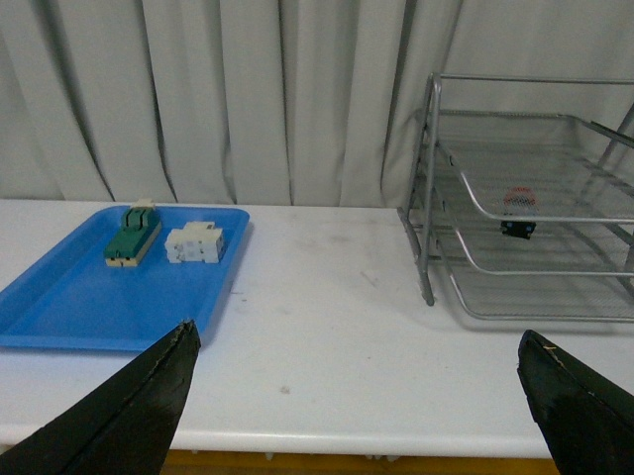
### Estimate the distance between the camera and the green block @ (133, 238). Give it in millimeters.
600 mm

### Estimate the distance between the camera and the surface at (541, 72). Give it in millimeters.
610 mm

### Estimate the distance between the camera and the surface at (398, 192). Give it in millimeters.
734 mm

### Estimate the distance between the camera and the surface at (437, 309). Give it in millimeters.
509 mm

